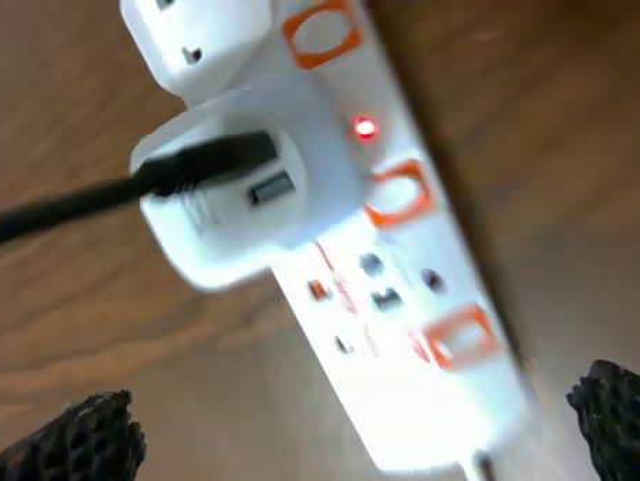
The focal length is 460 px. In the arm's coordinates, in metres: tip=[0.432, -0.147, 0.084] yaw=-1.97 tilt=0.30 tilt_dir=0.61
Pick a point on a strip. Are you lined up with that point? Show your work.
Strip: at (369, 239)
Where the gripper would land: (384, 304)
Offset right in the image ≈ -0.005 m
Offset up in the image ≈ 0.022 m
Image right, in the arm's axes = (cos(yaw), sin(yaw)) = (cos(-1.97), sin(-1.97)) = (-0.389, -0.921)
Image up, in the arm's axes = (-sin(yaw), cos(yaw)) = (0.921, -0.389)
Move = offset right × image right + offset up × image up = -0.005 × (-0.389, -0.921) + 0.022 × (0.921, -0.389) = (0.022, -0.004) m
New position = tip + move = (0.432, -0.147) + (0.022, -0.004) = (0.454, -0.151) m
Distance to move = √(0.022² + (-0.004)²) = 0.022 m
Lined up (within 0.02 m)? 0.022 ≥ 0.02, so no
